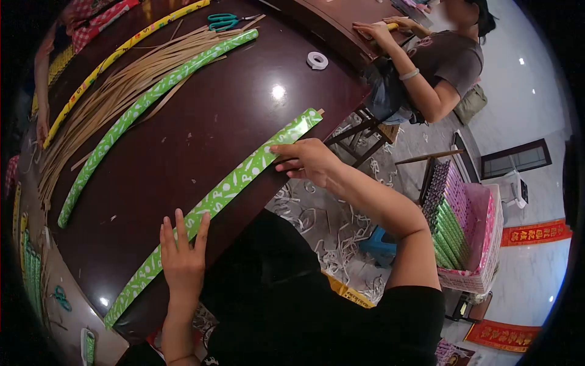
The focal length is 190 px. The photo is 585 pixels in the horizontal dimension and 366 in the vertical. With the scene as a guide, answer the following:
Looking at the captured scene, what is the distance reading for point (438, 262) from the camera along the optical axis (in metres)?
0.719

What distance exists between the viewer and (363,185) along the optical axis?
28.2cm

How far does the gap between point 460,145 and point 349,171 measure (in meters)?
2.850

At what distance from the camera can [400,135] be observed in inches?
60.40

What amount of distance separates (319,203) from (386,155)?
74.6cm

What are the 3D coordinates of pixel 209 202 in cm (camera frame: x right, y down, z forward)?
(-13.3, 3.1, 28.1)

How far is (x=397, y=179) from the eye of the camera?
1.443 metres

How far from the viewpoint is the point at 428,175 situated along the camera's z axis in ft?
3.329

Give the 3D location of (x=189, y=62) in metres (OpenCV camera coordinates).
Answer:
(-0.219, -0.258, 0.294)

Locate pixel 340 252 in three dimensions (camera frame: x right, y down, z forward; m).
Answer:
(0.336, 0.478, 1.205)

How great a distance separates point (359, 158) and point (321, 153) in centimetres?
94.2

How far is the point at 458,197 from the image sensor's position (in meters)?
0.882

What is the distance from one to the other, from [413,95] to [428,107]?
5.5cm

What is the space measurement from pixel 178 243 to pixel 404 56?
0.666m

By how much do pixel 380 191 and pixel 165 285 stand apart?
397 mm

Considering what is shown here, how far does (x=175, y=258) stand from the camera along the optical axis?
0.222m

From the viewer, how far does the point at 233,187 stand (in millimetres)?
293

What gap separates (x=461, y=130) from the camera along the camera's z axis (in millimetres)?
2048
